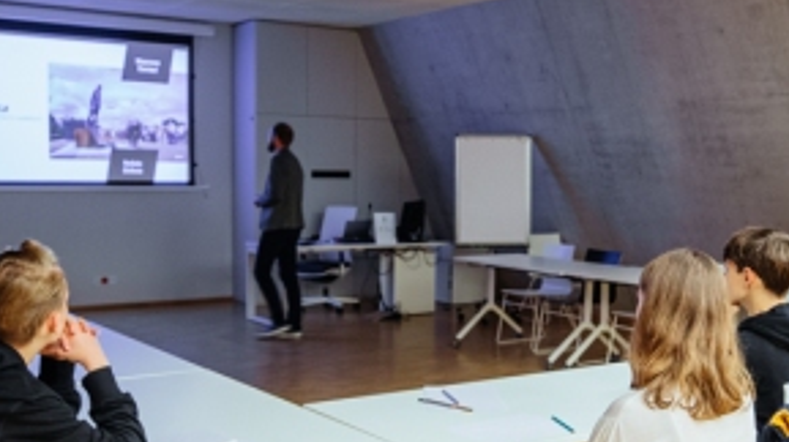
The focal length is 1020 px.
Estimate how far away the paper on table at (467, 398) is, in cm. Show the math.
Edges: (417, 398), (503, 402)
True span ≈ 26.0 cm
Span in pixels = √((503 - 417)² + (402 - 398)²) = 86 px
Depth = focal length × true span / span in pixels = 1020 × 26.0 / 86 = 308.4 cm
